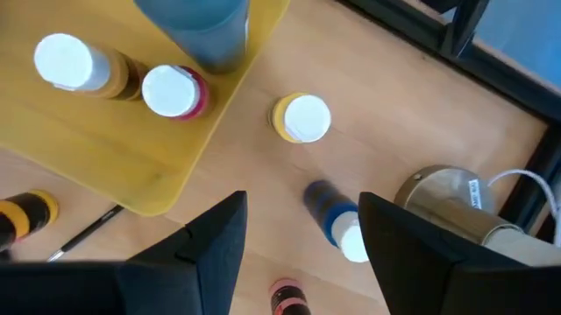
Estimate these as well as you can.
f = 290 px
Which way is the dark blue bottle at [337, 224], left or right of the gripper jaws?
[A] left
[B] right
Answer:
[B]
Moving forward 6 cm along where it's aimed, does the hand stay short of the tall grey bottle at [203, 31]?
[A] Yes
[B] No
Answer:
[B]
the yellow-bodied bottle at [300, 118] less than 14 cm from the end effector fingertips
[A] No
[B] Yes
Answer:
[B]
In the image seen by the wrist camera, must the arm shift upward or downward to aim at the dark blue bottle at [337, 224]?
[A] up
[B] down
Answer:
[B]
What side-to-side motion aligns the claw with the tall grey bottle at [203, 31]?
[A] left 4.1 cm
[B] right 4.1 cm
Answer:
[A]
